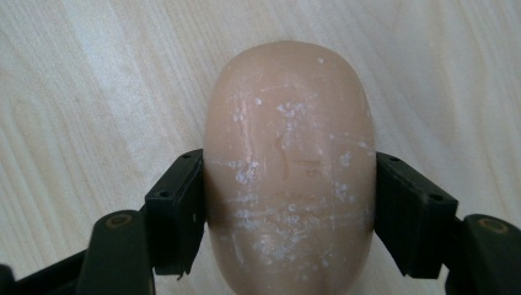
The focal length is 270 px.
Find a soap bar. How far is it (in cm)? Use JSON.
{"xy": [288, 154], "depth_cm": 7.1}
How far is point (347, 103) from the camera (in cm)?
7.6
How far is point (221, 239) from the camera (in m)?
0.078
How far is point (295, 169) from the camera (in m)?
0.070
